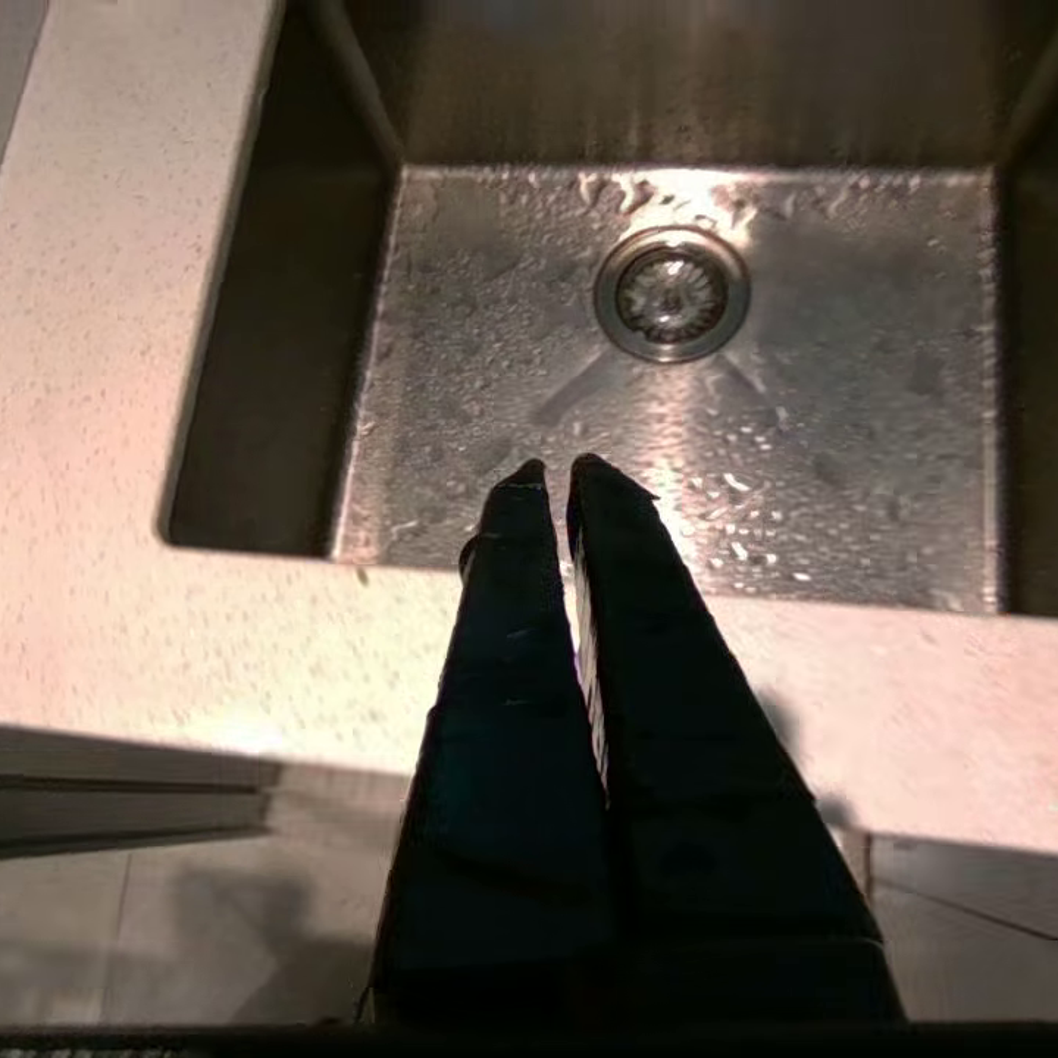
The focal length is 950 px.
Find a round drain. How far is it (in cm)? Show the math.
Position in the image: (673, 276)
Edge pixels: (594, 295), (747, 295)
Size in pixels = 747 − 594 = 153 px
True size ≈ 11.3 cm
Distance from the camera = focal length × true size ÷ size in pixels = 950 × 11.3 ÷ 153 = 70.2 cm
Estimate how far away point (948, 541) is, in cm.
61.9
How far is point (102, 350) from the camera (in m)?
0.514
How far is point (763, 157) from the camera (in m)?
0.699
